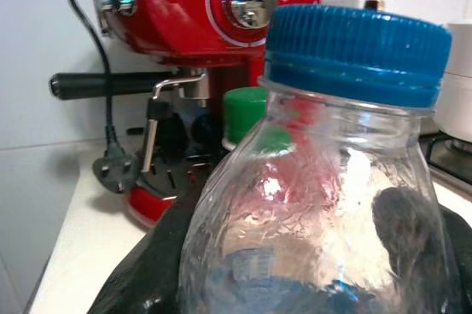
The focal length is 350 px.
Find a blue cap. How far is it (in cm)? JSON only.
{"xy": [372, 56], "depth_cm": 5.8}
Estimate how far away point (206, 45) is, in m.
0.290
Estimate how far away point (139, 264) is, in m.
0.064
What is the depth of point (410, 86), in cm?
6.1
